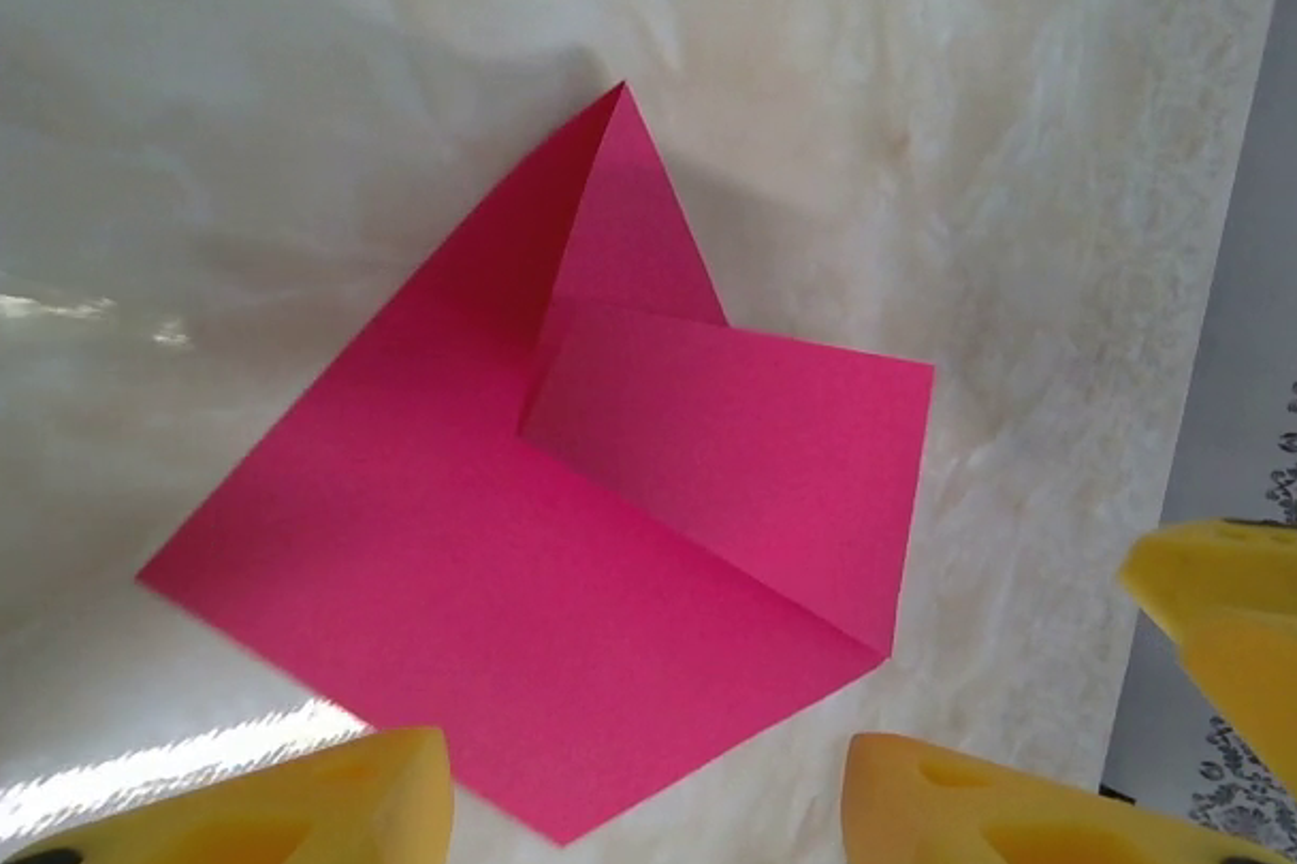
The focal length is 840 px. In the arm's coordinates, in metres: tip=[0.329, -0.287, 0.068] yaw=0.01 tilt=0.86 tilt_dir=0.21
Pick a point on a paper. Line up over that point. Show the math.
Paper: pixel (549, 542)
Going straight down, the gripper lands at: (393, 625)
Offset right in the image ≈ 0.029 m
Offset up in the image ≈ 0.006 m
Image right, in the arm's axes = (cos(yaw), sin(yaw)) = (cos(0.01), sin(0.01)) = (1.000, 0.010)
Image up, in the arm's axes = (-sin(yaw), cos(yaw)) = (-0.010, 1.000)
Move = offset right × image right + offset up × image up = 0.029 × (1.000, 0.010) + 0.006 × (-0.010, 1.000) = (0.029, 0.006) m
New position = tip + move = (0.329, -0.287) + (0.029, 0.006) = (0.358, -0.281) m
Length of the move = √(0.029² + 0.006²) = 0.030 m
Lined up already (within 0.02 m)? 0.030 ≥ 0.02, so no
